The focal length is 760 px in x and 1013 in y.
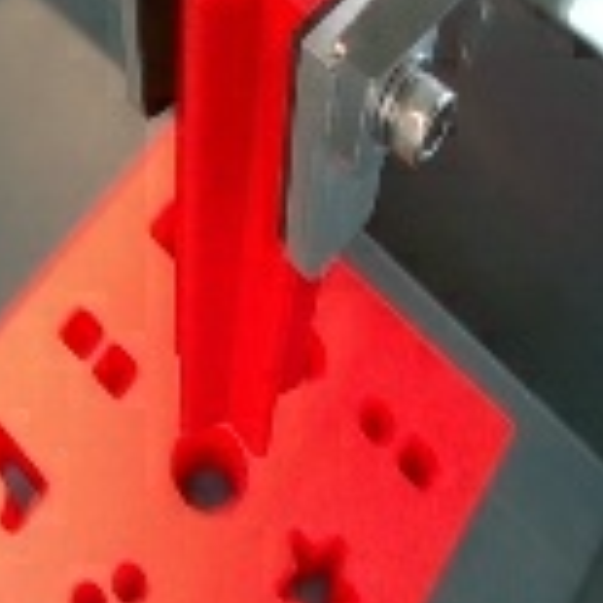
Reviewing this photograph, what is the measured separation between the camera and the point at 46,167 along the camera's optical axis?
48.4cm

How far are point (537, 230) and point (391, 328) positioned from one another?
0.290ft

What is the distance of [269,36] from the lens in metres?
0.126

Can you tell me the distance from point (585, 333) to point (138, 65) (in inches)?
13.62

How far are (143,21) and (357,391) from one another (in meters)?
0.279

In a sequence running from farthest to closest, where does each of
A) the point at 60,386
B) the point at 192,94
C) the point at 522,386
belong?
the point at 522,386
the point at 60,386
the point at 192,94

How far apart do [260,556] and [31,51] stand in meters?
0.323

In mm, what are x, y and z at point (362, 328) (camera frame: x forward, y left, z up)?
(415, -32, -11)

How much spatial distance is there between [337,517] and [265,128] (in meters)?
0.261

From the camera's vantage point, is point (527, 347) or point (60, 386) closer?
point (60, 386)

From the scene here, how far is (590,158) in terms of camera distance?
0.392 metres

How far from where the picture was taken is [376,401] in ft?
1.317

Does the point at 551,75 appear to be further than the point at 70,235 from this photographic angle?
No

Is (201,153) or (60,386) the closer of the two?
(201,153)

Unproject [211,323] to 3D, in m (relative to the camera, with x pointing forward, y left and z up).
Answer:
(0.170, 0.020, -0.004)

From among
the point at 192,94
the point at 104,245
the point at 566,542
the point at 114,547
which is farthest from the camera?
the point at 566,542

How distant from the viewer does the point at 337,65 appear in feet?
0.352

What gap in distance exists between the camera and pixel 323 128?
114 millimetres

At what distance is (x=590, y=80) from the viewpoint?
377mm

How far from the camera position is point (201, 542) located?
1.182ft

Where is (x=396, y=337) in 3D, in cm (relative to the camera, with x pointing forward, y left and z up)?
(41.6, -5.0, -1.5)

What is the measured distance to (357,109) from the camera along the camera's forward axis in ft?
0.360

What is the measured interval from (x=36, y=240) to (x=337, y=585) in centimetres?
24.4
